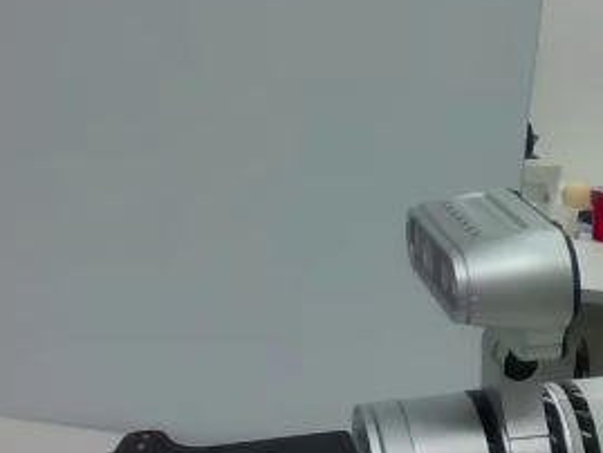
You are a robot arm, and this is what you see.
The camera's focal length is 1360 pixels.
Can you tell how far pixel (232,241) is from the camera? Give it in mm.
842 millimeters
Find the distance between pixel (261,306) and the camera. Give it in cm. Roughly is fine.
85 centimeters
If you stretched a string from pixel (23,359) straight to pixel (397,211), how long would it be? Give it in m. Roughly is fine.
0.26 meters
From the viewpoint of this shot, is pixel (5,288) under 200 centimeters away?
yes
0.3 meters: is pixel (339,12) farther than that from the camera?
yes
